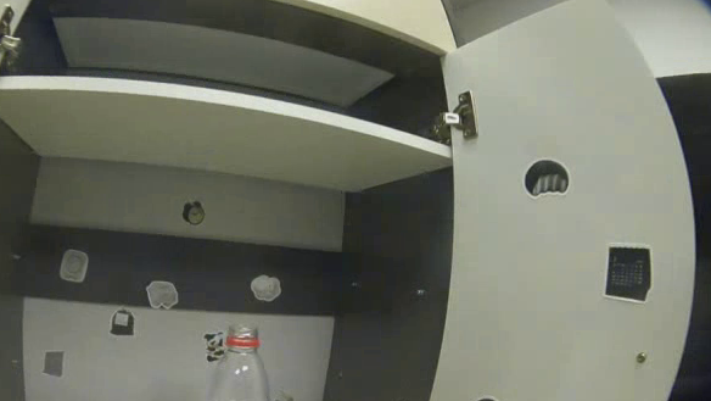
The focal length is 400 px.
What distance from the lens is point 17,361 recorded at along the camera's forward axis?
32.3 centimetres

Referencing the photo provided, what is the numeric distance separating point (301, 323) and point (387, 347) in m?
0.172

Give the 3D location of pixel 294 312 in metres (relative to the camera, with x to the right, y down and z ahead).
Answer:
(-0.094, 0.202, 0.592)

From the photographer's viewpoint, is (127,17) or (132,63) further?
(132,63)

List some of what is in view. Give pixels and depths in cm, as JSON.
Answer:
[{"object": "white cabinet", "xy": [225, 134], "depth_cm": 39.7}]

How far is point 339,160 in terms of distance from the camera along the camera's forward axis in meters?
0.475

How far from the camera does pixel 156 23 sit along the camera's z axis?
391 mm

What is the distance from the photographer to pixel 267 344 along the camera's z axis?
556mm

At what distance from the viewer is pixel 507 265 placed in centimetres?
34.8

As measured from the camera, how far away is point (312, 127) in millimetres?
374

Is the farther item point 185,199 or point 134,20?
point 185,199

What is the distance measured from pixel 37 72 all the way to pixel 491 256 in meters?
0.544

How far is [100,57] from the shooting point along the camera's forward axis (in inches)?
17.74

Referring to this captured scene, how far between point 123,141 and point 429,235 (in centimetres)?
38.9

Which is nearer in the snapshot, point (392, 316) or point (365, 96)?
point (392, 316)

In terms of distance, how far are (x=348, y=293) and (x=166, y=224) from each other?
30.5 centimetres

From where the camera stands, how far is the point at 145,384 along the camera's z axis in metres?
0.449

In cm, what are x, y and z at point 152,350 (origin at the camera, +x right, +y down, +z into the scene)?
(-28.5, 24.5, 46.6)
